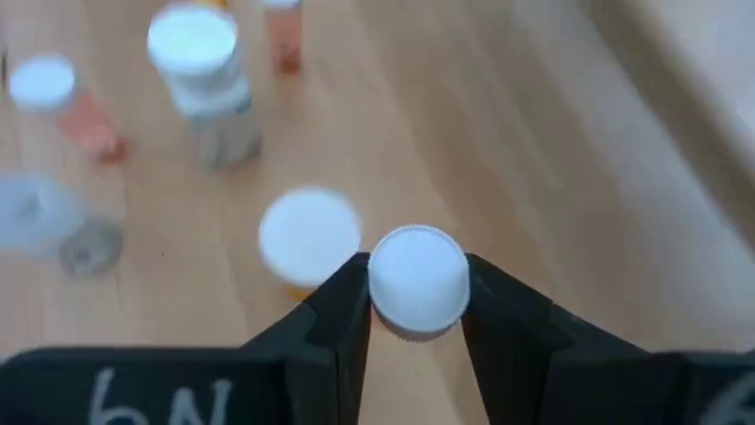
Pick the nearer of the small bottle at (418, 279) and the amber bottle at (309, 239).
(A) the amber bottle (B) the small bottle
(B) the small bottle

Can I get the width of the small bottle at (418, 279)? Report lengths in meters.
0.025 meters

Find the real distance, not the image one, between the small bottle at (418, 279) and the amber bottle at (309, 239).
(A) 0.087 meters (B) 0.123 meters (C) 0.043 meters (D) 0.061 meters
(A) 0.087 meters

